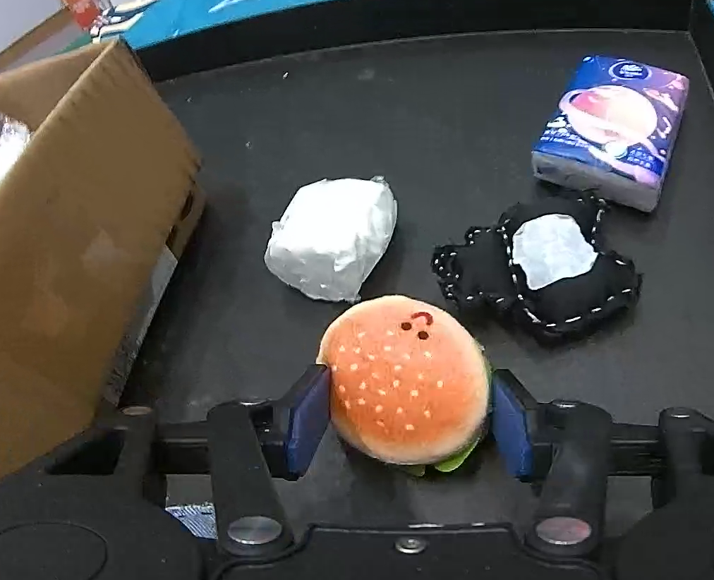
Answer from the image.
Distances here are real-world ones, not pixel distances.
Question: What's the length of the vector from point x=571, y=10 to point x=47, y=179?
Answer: 0.259 meters.

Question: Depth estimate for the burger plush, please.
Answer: 0.124 meters.

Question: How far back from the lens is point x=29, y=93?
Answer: 0.210 meters.

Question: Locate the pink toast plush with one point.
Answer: I don't see the pink toast plush anywhere in the frame.

